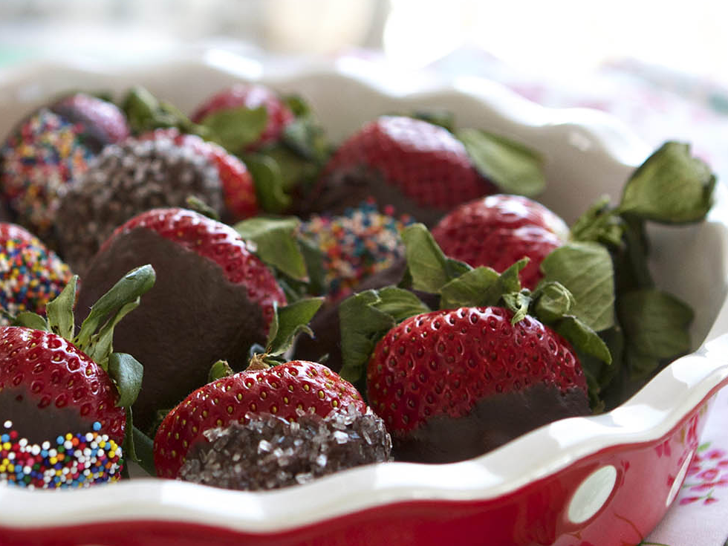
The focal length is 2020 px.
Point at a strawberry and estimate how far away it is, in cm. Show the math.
Pixel: (464, 355)
Opposite edges: (342, 340), (607, 361)
Apparent size = √((607 - 342)² + (361 - 340)²) = 266 px
True size ≈ 5.6 cm
Distance = focal length · true size / apparent size = 2020 · 5.6 / 266 = 42.5 cm
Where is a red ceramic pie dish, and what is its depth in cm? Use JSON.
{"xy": [154, 527], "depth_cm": 37.1}
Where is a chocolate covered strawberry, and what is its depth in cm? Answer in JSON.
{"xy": [33, 395], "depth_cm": 41.4}
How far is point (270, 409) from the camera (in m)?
0.409
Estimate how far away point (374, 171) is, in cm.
53.6
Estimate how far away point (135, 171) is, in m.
0.516
